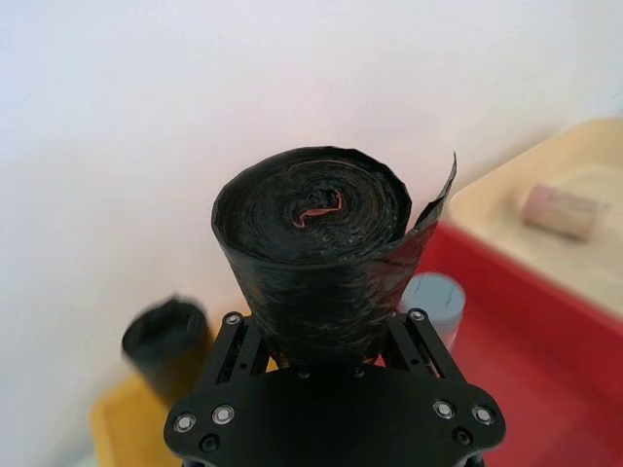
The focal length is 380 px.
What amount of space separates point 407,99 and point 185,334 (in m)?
0.29

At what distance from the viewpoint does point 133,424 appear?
299 millimetres

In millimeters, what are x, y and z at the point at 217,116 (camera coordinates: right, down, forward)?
(-62, -79, 254)

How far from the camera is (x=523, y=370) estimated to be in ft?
1.11

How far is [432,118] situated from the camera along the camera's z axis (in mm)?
402

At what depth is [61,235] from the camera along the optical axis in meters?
0.22

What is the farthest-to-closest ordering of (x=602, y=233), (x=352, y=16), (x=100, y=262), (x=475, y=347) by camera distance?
(x=602, y=233) > (x=475, y=347) > (x=352, y=16) > (x=100, y=262)

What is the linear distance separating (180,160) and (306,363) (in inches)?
7.01

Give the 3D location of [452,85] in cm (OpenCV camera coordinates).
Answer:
(14.8, -15.7, 39.9)

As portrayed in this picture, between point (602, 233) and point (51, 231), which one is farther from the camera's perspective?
point (602, 233)

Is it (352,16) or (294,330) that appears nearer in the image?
(294,330)

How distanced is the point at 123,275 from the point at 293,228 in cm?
20.5

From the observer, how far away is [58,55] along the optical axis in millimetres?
190

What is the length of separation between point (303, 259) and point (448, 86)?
1.216 ft

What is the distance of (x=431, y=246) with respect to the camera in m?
0.41

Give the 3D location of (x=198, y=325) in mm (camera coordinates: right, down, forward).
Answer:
(-62, 50, 210)

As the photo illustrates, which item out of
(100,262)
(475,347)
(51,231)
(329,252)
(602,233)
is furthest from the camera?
(602,233)

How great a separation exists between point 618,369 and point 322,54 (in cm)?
33.5

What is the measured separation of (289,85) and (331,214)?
207 mm

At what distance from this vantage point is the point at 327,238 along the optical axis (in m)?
0.10

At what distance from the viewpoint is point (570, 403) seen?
31.4 centimetres

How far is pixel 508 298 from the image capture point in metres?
0.36

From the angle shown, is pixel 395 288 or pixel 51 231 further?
pixel 51 231
